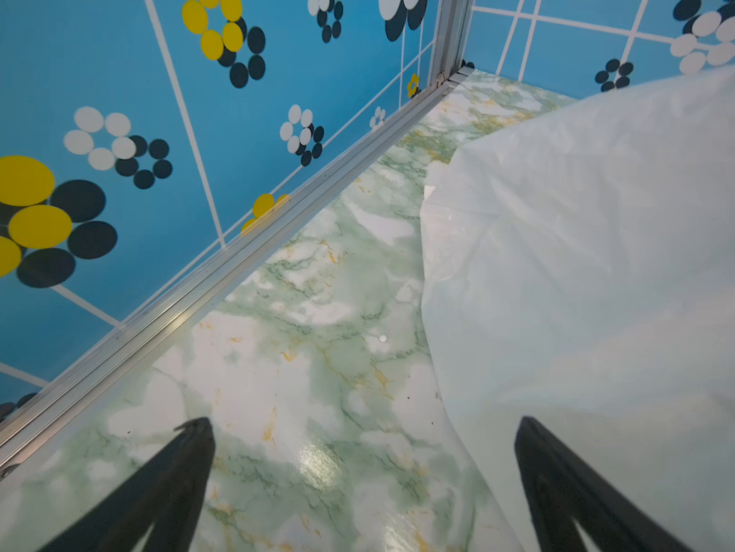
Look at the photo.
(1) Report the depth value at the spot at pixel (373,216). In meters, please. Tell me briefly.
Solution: Looks like 0.274 metres.
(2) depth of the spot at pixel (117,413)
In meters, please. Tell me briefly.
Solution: Somewhere near 0.185 metres.
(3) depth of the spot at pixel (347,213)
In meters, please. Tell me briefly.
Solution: 0.277 metres, roughly.
